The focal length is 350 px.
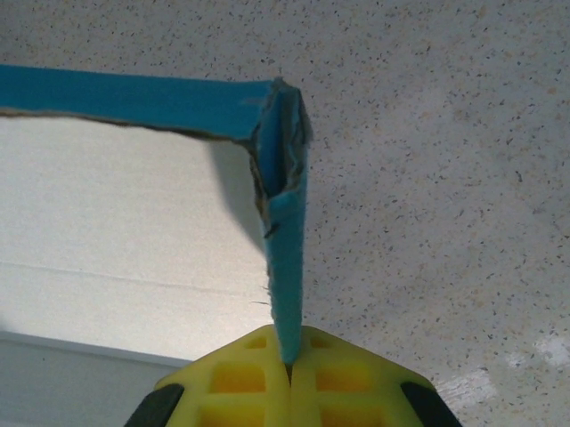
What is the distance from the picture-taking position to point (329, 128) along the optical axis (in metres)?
0.26

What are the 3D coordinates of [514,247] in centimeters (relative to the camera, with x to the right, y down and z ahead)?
(15.2, 2.0, 23.0)

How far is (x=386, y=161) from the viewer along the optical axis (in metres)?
0.25

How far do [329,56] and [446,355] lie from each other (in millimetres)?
232

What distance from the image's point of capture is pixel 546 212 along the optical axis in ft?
0.74

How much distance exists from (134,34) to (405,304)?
1.035ft

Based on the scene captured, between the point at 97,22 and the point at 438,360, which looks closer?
the point at 438,360

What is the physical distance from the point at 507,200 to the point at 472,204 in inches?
0.84

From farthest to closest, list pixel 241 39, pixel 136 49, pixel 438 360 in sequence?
pixel 136 49, pixel 241 39, pixel 438 360

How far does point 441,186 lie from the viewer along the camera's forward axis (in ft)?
0.79

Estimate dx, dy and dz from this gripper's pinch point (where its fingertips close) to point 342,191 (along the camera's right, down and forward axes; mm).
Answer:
(40, -53, 166)

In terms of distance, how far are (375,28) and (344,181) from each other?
112 mm

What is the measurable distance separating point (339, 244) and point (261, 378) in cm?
19.5

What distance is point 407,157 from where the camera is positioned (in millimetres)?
246

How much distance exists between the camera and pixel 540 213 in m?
0.23

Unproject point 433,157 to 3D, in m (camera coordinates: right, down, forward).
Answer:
(0.102, -0.042, 0.242)

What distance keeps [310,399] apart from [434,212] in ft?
0.69

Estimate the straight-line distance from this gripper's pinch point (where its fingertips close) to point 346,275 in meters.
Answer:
0.17

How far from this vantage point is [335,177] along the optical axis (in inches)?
10.22

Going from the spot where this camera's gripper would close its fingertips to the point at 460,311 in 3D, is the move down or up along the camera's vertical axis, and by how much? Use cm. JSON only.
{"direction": "down", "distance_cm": 3.1}

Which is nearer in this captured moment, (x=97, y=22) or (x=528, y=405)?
(x=528, y=405)

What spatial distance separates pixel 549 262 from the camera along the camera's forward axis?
0.738 ft

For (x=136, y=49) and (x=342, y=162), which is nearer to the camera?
(x=342, y=162)

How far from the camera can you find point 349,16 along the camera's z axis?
0.25 metres

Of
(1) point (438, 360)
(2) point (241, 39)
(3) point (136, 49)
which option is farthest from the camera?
(3) point (136, 49)

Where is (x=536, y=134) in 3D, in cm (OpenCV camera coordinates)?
(16.3, -5.4, 22.5)

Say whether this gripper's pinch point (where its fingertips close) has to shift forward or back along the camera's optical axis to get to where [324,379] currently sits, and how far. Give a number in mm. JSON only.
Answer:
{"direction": "back", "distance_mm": 22}
